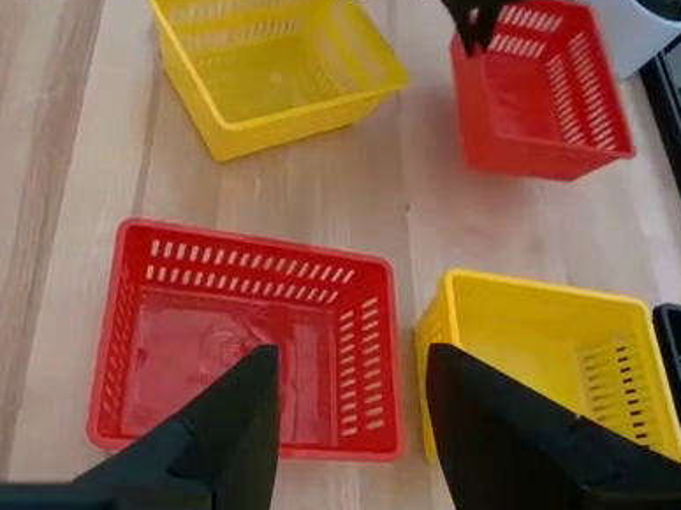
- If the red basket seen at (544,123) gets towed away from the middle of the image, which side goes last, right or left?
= left
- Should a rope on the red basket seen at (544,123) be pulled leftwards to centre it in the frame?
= yes
